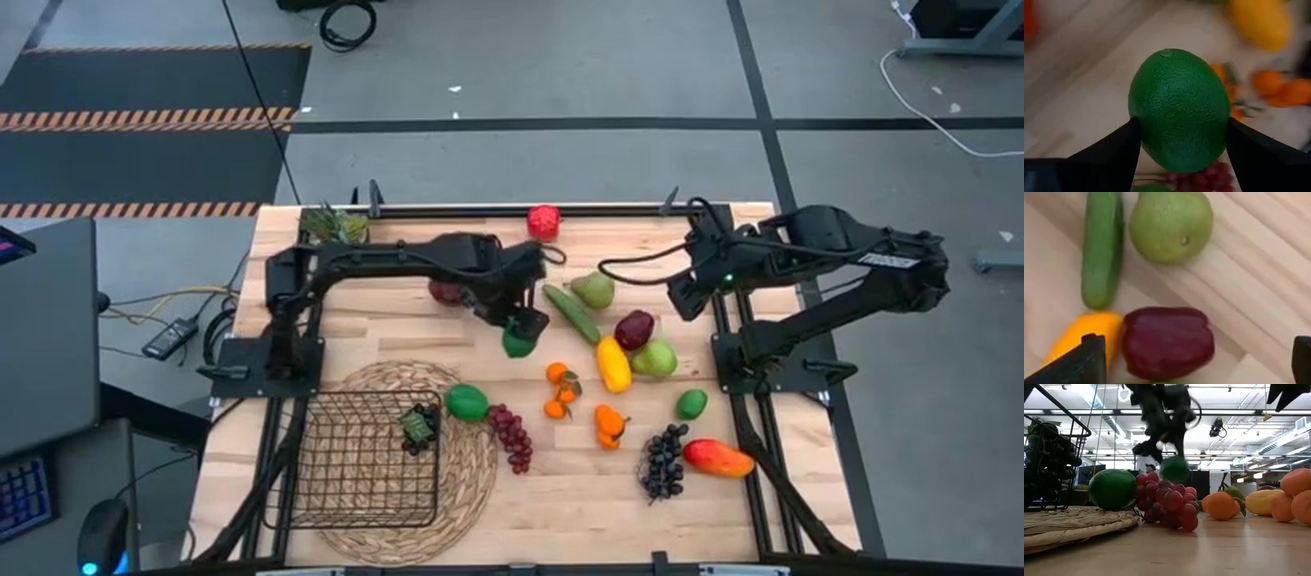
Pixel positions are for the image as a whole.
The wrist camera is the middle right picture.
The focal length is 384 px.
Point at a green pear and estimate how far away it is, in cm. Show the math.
Location: (1171, 219)
Edge pixels: (1132, 214), (1211, 231)
Size in the image = sqrt((1211 - 1132)^2 + (231 - 214)^2) = 81 px
True size ≈ 7.5 cm
Depth = focal length * true size / size in the image = 384 * 7.5 / 81 = 35.6 cm
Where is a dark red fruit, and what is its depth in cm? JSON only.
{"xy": [1166, 344], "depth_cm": 32.7}
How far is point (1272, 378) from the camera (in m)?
0.374
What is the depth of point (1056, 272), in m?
0.403
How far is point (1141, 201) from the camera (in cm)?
35.5
